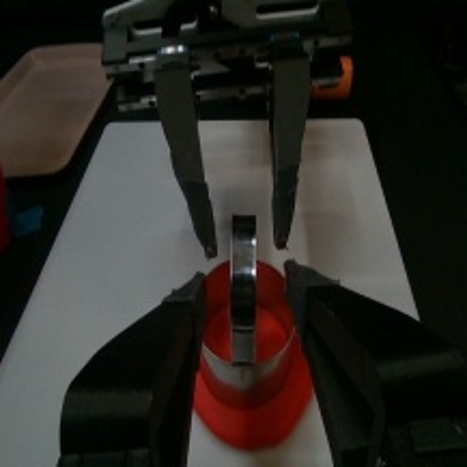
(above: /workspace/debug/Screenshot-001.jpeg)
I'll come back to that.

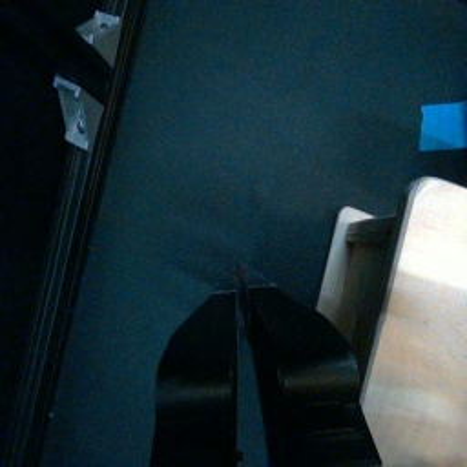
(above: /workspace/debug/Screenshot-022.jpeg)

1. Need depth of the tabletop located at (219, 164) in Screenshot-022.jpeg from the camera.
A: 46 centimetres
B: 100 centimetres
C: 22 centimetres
C
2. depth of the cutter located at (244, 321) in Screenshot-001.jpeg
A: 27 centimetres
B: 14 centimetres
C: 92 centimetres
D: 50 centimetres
B
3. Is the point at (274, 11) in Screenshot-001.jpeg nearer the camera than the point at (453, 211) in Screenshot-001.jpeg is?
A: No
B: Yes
B
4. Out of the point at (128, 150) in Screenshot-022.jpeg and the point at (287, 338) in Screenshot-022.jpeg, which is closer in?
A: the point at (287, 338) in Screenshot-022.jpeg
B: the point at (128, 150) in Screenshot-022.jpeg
A
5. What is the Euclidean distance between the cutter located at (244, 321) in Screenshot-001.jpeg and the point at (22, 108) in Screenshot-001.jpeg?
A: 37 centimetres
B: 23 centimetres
A
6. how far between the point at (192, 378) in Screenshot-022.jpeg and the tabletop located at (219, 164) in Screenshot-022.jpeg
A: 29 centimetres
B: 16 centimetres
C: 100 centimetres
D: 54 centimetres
B
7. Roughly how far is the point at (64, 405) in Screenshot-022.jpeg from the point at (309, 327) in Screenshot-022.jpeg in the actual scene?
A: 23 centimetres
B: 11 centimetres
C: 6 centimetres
A
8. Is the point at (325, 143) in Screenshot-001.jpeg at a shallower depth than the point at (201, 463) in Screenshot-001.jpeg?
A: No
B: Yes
A
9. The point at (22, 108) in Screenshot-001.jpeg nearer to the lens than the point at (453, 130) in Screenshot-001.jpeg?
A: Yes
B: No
B
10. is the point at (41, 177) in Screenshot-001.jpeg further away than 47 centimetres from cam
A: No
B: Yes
A
